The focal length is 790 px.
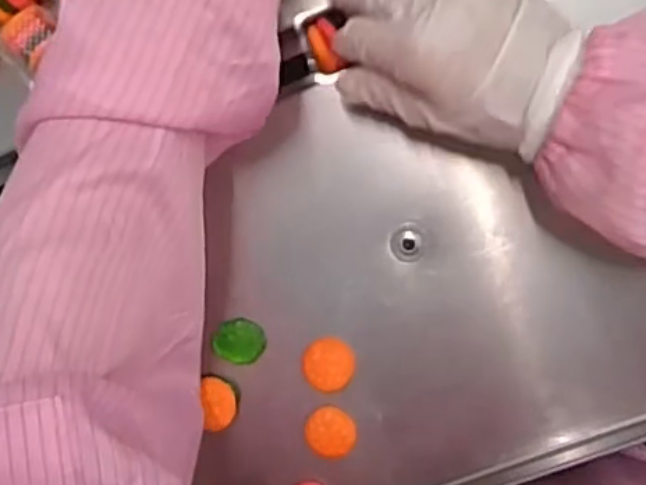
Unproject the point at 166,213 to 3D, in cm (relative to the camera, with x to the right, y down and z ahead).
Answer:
(-6.7, -1.2, 33.9)

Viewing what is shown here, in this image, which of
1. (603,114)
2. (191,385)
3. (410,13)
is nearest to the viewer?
(603,114)

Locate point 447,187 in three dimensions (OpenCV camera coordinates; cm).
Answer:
(6.6, -2.9, 41.8)

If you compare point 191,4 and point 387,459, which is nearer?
point 191,4

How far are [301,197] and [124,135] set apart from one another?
12.8 centimetres

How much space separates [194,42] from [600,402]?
27.8 cm

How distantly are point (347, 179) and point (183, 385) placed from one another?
0.447 ft

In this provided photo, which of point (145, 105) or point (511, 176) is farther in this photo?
point (511, 176)

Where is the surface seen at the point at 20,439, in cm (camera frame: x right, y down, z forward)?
(-10.5, 6.9, 27.6)

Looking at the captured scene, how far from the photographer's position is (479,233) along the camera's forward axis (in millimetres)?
420

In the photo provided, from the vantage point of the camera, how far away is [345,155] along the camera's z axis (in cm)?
42.1

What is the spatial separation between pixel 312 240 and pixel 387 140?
67 millimetres

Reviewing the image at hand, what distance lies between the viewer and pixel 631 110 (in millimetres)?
313

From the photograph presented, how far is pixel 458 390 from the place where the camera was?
1.412ft

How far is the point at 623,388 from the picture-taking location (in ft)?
1.37

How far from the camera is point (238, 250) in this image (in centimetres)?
43.9

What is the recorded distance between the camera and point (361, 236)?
427 mm

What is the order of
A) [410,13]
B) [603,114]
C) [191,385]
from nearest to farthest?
[603,114] < [410,13] < [191,385]

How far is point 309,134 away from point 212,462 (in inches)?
7.62

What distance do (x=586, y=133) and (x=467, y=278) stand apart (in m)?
0.12

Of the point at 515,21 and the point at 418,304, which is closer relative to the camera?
the point at 515,21

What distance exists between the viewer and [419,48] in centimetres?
34.3

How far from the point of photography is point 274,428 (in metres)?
0.45
